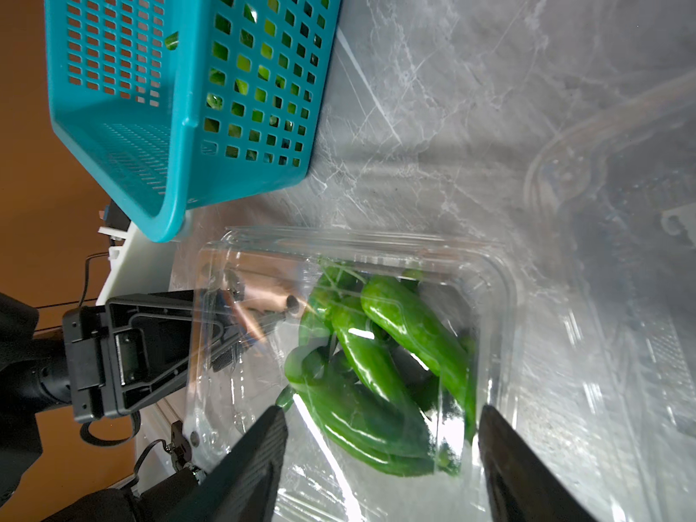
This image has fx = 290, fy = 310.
For the pepper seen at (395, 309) to get to the teal basket seen at (186, 125), it must be dragged across the image to the left.
The teal basket seen at (186, 125) is the target; the vertical direction the pepper needs to travel in the image is up.
